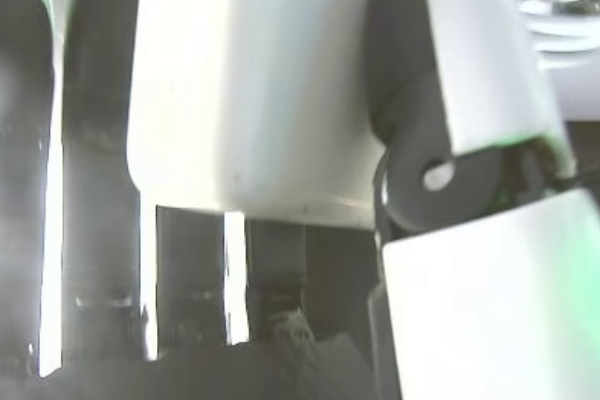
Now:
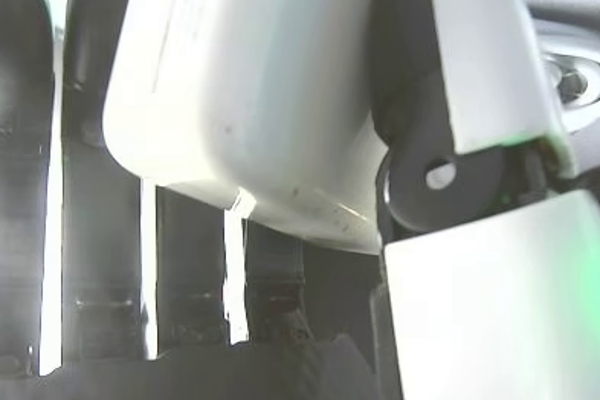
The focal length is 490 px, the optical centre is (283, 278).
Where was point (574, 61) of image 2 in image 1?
out of view
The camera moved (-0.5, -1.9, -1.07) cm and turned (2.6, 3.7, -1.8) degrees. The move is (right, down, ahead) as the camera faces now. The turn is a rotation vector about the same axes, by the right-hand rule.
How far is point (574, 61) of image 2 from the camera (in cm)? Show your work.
In image 1: out of view, so can't triangulate
Depth by eye ≈ 19.9 cm
